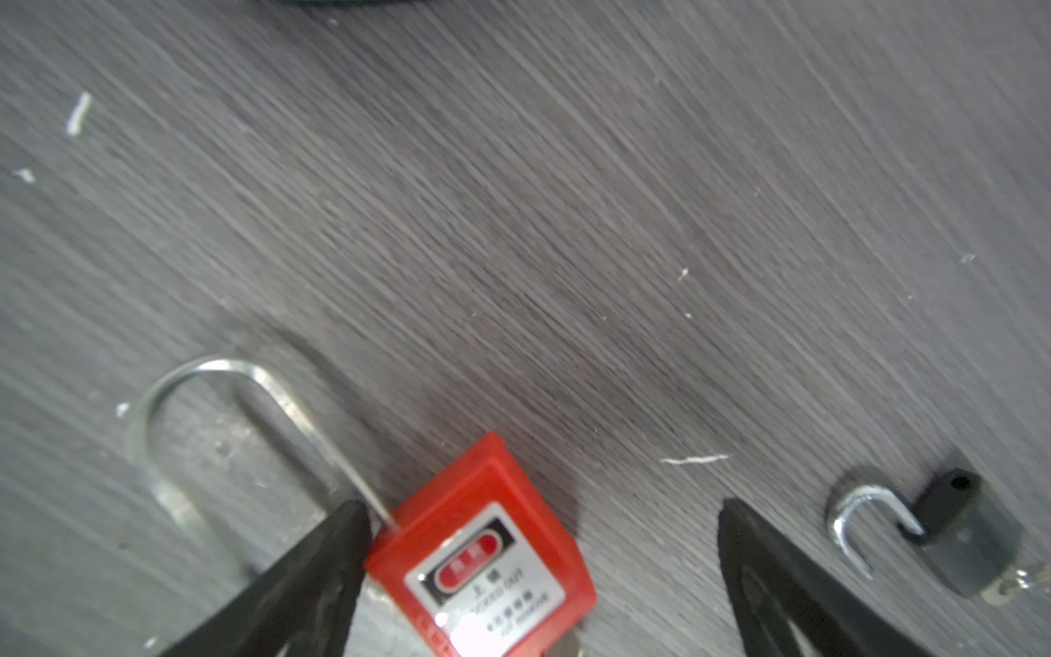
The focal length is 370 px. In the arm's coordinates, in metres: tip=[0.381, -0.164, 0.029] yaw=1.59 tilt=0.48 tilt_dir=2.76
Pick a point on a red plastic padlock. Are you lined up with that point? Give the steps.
Red plastic padlock: pixel (479, 566)
Spot straight below the gripper: (536, 526)
Gap right in the image ≈ -0.014 m
Gap up in the image ≈ -0.007 m
Image right, in the arm's axes = (cos(yaw), sin(yaw)) = (cos(1.59), sin(1.59)) = (-0.019, 1.000)
Image up, in the arm's axes = (-sin(yaw), cos(yaw)) = (-1.000, -0.019)
Move = gap right × image right + gap up × image up = -0.014 × (-0.019, 1.000) + (-0.007) × (-1.000, -0.019) = (0.007, -0.014) m
Target = tip + move = (0.381, -0.164) + (0.007, -0.014) = (0.388, -0.178) m
Distance to move = √(0.007² + (-0.014)²) = 0.016 m
Lined up (within 0.02 m)? 0.016 < 0.02, so yes
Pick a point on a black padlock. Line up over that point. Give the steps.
Black padlock: pixel (969, 543)
Spot straight below the gripper: (536, 526)
Gap right in the image ≈ 0.153 m
Gap up in the image ≈ -0.026 m
Image right, in the arm's axes = (cos(yaw), sin(yaw)) = (cos(1.59), sin(1.59)) = (-0.019, 1.000)
Image up, in the arm's axes = (-sin(yaw), cos(yaw)) = (-1.000, -0.019)
Move = gap right × image right + gap up × image up = 0.153 × (-0.019, 1.000) + (-0.026) × (-1.000, -0.019) = (0.023, 0.153) m
Target = tip + move = (0.381, -0.164) + (0.023, 0.153) = (0.404, -0.011) m
Distance to move = √(0.023² + 0.153²) = 0.155 m
Lined up already (within 0.02 m)? 0.155 ≥ 0.02, so no
